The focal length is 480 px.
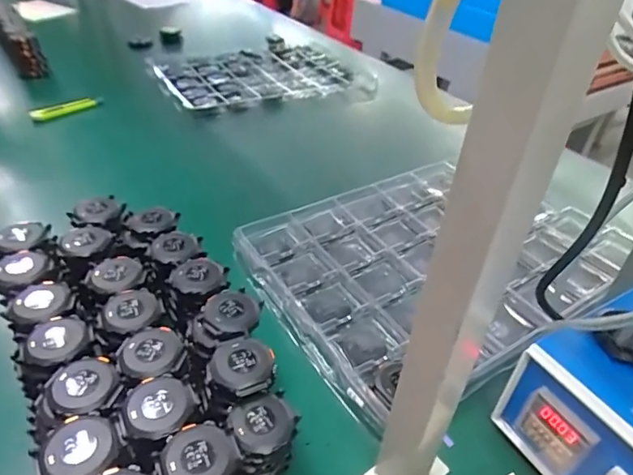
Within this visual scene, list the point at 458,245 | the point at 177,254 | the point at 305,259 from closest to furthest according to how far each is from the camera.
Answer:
the point at 458,245 < the point at 177,254 < the point at 305,259

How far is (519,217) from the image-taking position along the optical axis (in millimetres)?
215

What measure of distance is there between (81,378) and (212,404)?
0.328 feet

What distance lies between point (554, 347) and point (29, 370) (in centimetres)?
40.8

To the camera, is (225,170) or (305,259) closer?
(305,259)

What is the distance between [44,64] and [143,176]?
0.32 metres

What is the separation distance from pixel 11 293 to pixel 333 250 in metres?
0.34

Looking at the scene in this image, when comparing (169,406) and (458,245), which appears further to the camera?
(169,406)

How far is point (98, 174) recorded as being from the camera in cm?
117.6

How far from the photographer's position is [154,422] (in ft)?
1.08

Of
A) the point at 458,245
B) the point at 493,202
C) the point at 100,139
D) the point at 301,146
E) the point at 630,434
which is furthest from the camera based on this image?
the point at 301,146

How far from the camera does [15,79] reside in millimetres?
1046

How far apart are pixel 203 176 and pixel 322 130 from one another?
12.72 inches

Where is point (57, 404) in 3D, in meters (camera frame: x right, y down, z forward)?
(-0.185, 0.119, 0.342)

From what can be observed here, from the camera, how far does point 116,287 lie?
43.4 cm

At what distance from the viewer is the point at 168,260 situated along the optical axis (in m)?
0.47

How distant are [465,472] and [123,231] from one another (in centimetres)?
39.8

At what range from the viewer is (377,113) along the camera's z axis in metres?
1.14

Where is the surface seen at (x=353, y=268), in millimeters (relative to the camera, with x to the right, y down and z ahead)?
(44, 36, 560)

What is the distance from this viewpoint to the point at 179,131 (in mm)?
1009

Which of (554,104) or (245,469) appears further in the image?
(245,469)

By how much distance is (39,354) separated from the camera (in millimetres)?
367

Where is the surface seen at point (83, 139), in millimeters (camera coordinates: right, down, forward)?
(-501, -211, 1028)
